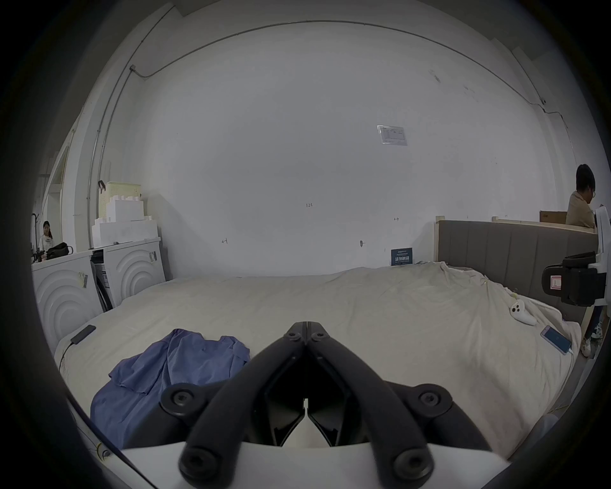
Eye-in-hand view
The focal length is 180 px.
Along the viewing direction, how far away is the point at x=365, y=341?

45.0 centimeters or so.

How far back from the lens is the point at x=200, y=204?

I'd say 122.8 centimeters.

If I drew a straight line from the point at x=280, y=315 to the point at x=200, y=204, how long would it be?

The distance is about 109.4 centimeters.

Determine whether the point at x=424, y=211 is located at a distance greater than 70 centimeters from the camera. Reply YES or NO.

YES

